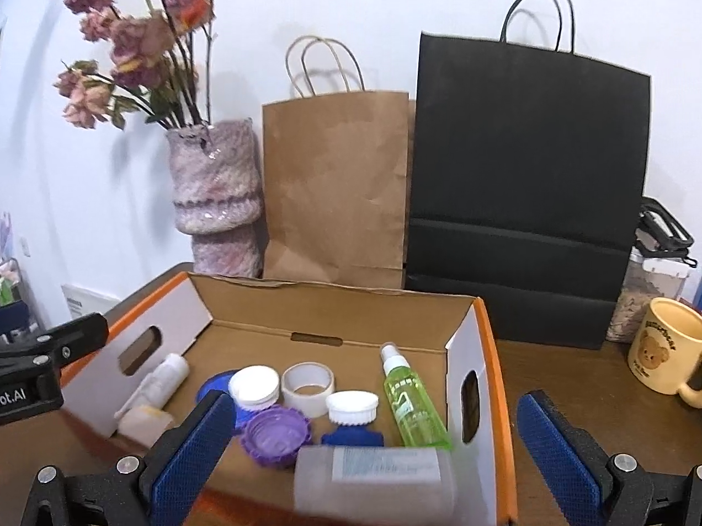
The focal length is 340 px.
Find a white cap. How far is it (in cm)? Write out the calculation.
Pixel: (349, 406)
Endpoints: (327, 407), (377, 407)
Apparent size = 377 − 327 = 50 px
Physical size ≈ 3.7 cm
Depth = focal length × physical size ÷ apparent size = 340 × 3.7 ÷ 50 = 25.2 cm
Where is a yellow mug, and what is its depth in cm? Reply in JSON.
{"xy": [665, 325], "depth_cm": 25.3}
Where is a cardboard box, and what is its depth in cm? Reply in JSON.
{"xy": [227, 325], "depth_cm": 37.1}
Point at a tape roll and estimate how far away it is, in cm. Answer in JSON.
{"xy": [309, 374], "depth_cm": 28.2}
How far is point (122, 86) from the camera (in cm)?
25.5
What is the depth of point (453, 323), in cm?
32.4
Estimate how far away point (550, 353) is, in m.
0.341
